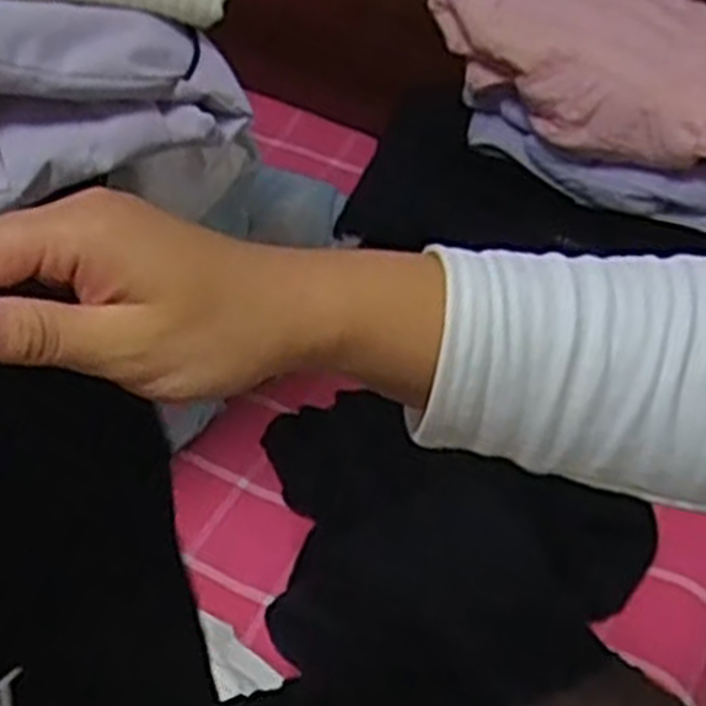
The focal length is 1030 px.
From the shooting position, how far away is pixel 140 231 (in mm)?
299

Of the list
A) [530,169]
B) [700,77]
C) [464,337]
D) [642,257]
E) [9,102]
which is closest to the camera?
[464,337]

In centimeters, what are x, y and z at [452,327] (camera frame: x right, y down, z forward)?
(3.2, -0.8, 33.9)

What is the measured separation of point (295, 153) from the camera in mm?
1419

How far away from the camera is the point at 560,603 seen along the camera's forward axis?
0.79 meters

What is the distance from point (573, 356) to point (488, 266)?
0.133 feet

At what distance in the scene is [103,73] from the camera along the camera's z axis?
57.9cm

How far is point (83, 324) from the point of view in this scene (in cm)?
29.7

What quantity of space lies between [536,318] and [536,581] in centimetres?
49.4

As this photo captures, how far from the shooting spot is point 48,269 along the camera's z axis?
29.6cm

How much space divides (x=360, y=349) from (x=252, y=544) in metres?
0.73

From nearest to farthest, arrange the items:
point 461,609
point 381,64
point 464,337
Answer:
point 464,337 < point 461,609 < point 381,64

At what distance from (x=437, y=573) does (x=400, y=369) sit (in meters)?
0.48

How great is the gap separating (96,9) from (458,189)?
63.7 centimetres

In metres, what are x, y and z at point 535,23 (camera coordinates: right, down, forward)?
(0.178, -0.323, 1.025)

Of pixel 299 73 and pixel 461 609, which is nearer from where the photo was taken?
pixel 461 609

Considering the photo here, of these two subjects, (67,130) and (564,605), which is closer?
(67,130)

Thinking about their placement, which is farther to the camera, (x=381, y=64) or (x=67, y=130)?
(x=381, y=64)

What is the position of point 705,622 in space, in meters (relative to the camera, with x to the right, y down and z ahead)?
(0.332, 0.255, 1.009)

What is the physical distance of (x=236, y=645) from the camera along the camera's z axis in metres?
0.90

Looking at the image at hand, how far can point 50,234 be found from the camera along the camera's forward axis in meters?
0.29

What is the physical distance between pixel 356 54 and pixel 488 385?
1.09 meters

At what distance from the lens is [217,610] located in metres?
0.93
